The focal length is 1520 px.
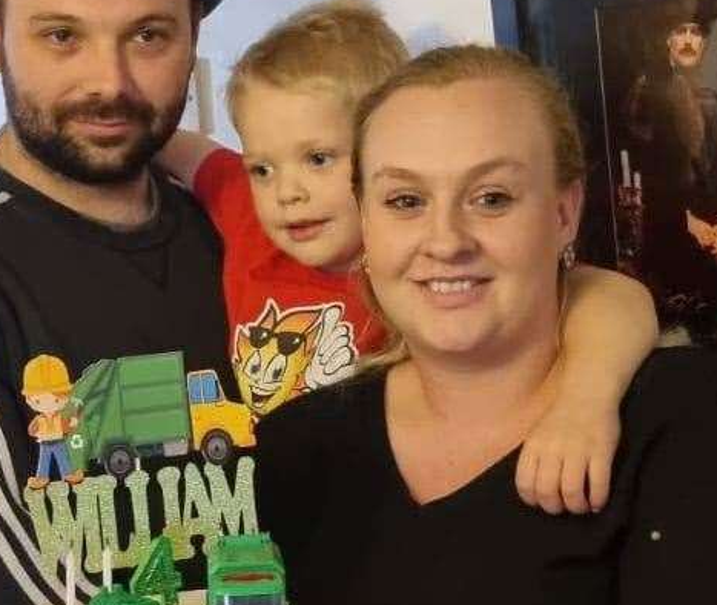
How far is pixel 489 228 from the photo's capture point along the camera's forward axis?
0.98 meters

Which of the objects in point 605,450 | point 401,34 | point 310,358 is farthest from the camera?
point 401,34

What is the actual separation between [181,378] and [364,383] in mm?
138

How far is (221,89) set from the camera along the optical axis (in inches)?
59.3

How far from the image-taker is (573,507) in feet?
3.13

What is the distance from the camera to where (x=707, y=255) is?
4.07 feet

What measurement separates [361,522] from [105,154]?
35 cm

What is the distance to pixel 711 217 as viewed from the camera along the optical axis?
1.23m

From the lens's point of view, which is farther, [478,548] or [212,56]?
[212,56]

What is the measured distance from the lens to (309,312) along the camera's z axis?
3.80 ft

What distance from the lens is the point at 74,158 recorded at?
3.76 ft

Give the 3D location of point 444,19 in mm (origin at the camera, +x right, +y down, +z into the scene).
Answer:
(77, -253, 1370)

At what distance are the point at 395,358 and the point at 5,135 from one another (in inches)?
14.5

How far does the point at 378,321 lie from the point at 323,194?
104 mm

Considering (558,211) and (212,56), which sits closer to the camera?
(558,211)

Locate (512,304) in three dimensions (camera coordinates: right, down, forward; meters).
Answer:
(0.10, 0.00, 0.99)

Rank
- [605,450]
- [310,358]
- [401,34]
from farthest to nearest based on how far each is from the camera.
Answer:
[401,34] > [310,358] > [605,450]

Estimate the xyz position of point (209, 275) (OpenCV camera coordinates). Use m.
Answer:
(-0.12, -0.02, 1.20)

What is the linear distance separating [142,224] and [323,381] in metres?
0.19

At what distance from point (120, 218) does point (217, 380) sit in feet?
0.49

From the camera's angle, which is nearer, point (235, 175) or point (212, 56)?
point (235, 175)

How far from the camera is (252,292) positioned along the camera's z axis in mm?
1177

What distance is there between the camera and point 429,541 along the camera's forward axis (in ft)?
3.29
